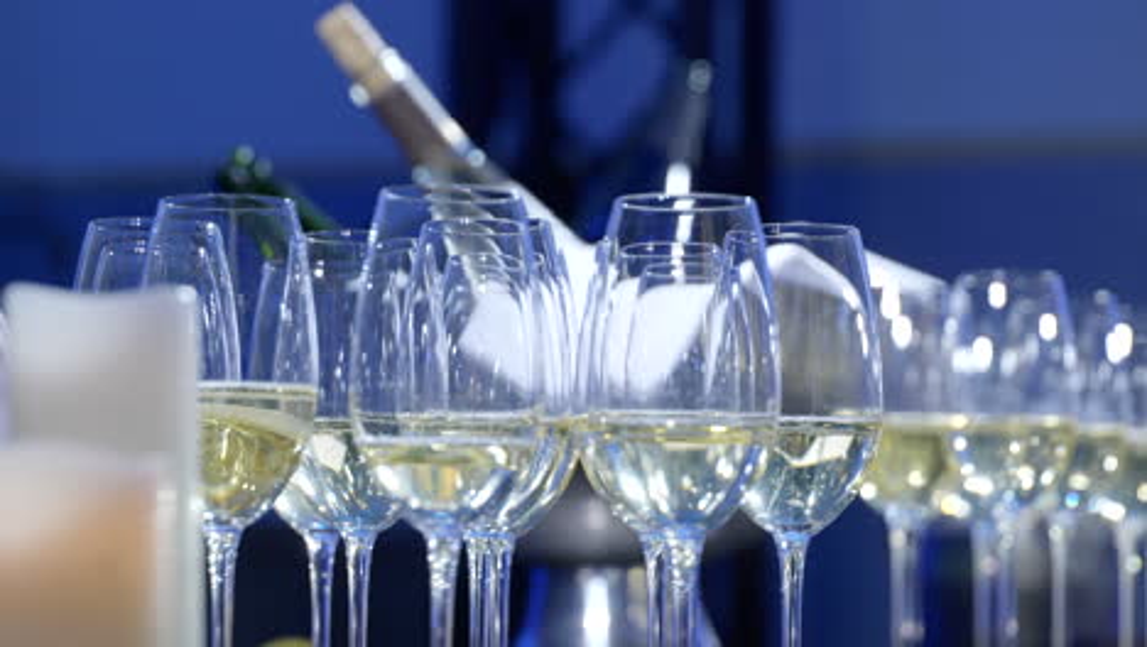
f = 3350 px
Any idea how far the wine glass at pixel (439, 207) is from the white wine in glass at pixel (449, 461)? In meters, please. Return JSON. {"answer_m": 0.143}
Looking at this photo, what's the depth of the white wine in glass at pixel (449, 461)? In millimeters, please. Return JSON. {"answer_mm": 1357}
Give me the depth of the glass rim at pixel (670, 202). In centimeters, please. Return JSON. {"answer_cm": 144.6}
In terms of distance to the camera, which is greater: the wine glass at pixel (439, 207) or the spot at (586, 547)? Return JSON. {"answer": "spot at (586, 547)"}
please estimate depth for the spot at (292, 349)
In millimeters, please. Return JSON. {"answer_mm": 1379}
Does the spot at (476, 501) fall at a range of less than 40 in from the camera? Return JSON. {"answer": false}
